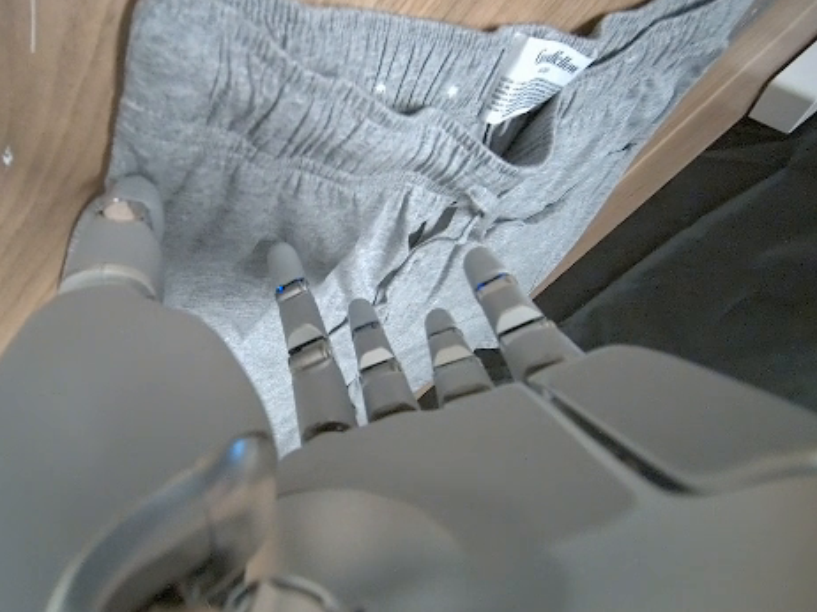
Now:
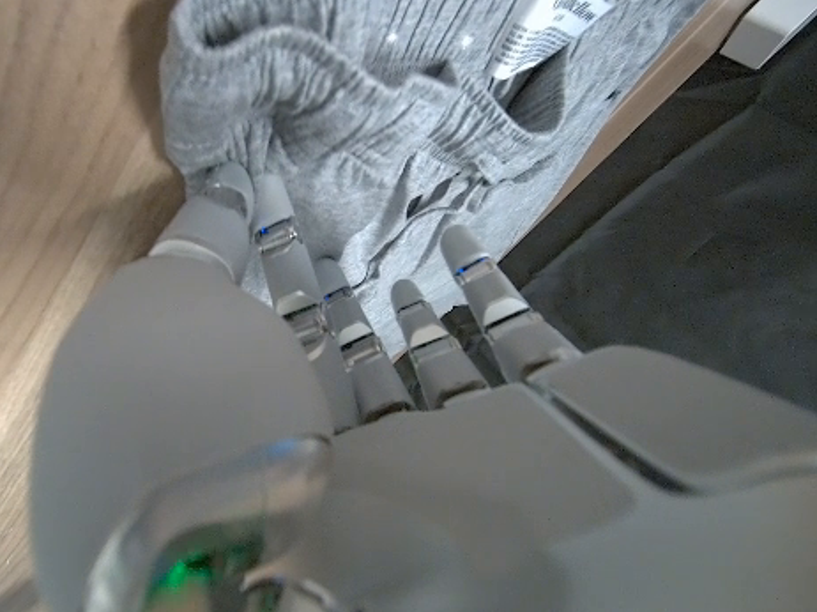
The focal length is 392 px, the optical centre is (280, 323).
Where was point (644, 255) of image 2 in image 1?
[674, 310]
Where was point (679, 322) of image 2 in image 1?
hidden
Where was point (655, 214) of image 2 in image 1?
[685, 270]
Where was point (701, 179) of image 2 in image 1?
[733, 237]
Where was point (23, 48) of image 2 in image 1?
[97, 64]
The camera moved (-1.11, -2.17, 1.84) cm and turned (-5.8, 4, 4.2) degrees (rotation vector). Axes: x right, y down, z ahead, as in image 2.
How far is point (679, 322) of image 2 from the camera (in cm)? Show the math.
Same point in image 1: hidden, so can't triangulate
Depth by eye ≈ 50.2 cm
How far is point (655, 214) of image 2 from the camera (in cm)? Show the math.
Same point in image 1: (685, 270)
Lens distortion: small, but non-square pixels can throw off triangulation
Depth by eye ≈ 52.3 cm
